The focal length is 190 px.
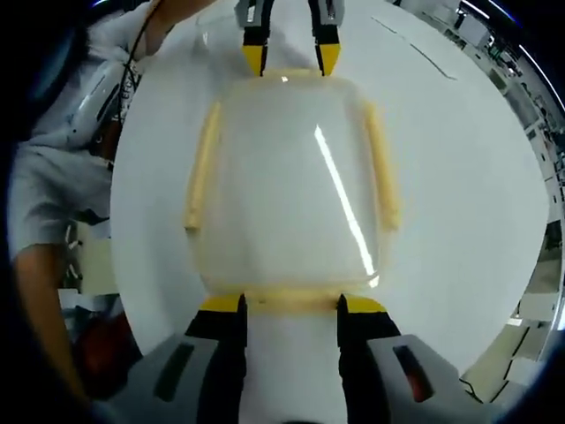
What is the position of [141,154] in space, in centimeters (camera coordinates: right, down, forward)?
(-17.0, -6.8, 15.1)

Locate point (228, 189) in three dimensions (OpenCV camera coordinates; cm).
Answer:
(-5.0, -2.0, 14.0)

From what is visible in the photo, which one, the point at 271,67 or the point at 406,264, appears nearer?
the point at 406,264

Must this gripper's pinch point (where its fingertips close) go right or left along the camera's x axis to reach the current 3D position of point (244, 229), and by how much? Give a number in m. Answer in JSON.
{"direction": "left", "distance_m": 0.046}

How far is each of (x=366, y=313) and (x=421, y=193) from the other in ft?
0.389

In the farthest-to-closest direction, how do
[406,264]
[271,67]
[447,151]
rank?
[271,67] → [447,151] → [406,264]

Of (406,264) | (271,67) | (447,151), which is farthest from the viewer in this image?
(271,67)

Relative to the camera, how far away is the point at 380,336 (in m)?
0.062

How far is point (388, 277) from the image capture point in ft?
0.405

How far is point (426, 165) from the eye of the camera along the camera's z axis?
0.143 metres

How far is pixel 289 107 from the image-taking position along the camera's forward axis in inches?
6.18

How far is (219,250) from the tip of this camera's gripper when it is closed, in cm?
7.1

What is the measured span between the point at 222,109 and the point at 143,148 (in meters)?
0.103

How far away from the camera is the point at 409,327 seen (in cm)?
11.3

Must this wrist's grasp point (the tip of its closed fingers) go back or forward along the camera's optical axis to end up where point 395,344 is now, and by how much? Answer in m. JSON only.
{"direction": "back", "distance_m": 0.076}

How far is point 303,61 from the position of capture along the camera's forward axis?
0.177 metres

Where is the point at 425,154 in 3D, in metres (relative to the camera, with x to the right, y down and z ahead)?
(0.136, -0.061, 0.146)

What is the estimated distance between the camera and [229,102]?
16.1 cm

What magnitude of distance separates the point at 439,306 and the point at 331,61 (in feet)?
0.851

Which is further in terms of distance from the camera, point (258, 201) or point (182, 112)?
point (182, 112)

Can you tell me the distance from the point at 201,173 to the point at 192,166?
1.4cm

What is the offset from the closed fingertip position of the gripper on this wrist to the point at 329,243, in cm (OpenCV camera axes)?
(1.5, -3.5, 0.2)

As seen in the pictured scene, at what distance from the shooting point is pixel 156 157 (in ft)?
0.488

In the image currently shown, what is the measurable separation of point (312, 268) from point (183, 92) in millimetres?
252

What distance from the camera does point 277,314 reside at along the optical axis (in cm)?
12.0

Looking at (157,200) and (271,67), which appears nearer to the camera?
(157,200)

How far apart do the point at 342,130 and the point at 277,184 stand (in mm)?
78
